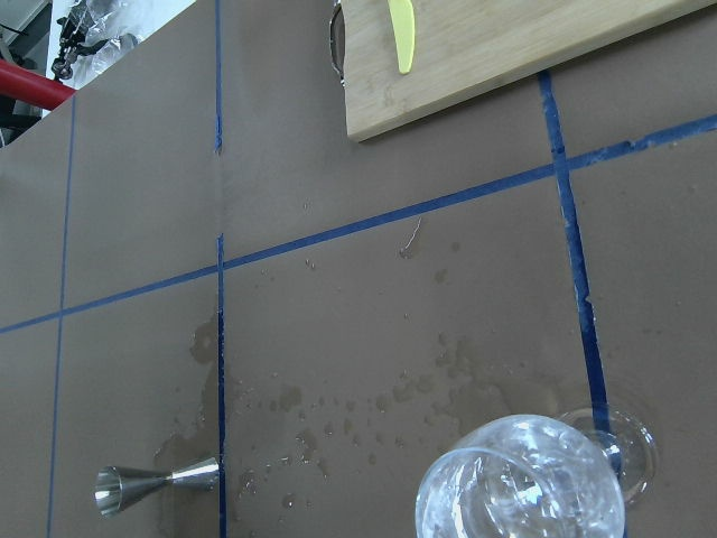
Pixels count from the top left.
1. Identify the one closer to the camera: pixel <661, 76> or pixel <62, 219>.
pixel <661, 76>
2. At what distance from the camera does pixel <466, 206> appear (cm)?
44.0
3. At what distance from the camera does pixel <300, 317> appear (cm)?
53.4
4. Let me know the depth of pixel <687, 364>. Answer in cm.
33.1
